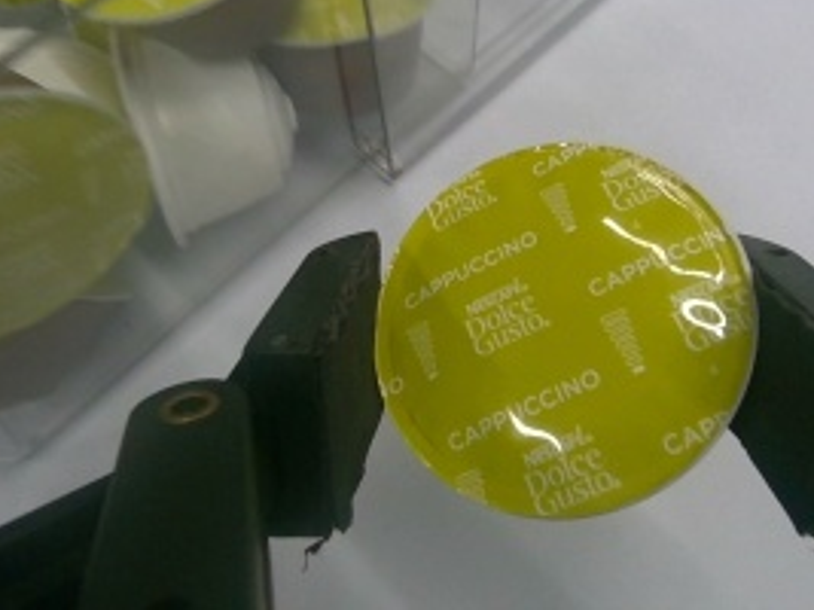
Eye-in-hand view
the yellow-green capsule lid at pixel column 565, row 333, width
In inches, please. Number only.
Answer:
1.7
